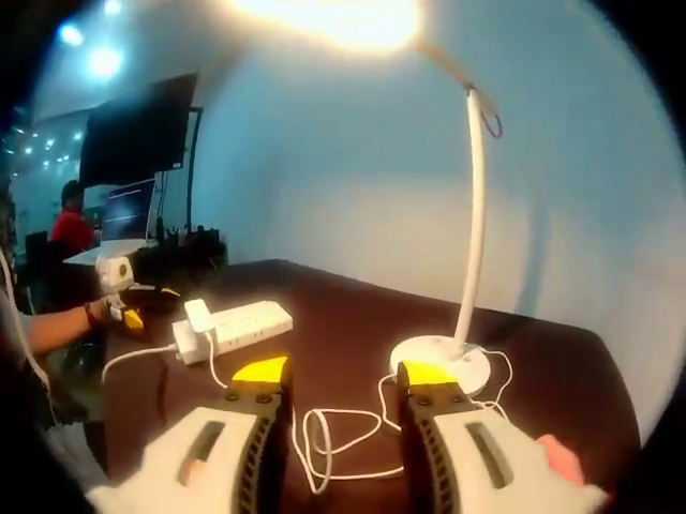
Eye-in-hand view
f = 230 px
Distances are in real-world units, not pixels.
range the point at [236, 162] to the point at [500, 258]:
144 centimetres
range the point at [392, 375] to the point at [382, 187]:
51 centimetres
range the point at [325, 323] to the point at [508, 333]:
36 centimetres
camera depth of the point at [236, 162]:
121 centimetres
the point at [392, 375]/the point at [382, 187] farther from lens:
the point at [382, 187]
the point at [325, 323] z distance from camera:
41 centimetres
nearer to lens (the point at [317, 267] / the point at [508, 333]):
the point at [508, 333]
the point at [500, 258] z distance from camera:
44 centimetres
